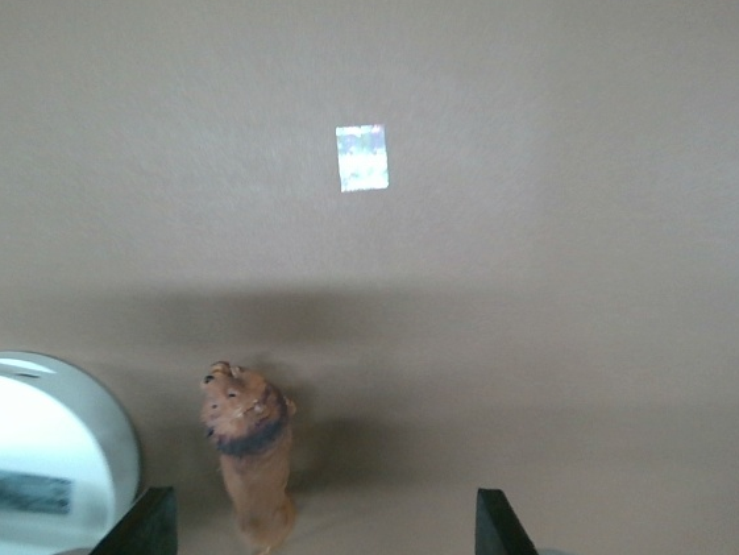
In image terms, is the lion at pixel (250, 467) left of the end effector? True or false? True
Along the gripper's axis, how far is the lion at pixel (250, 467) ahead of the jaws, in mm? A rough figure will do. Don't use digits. Forty-three millimetres
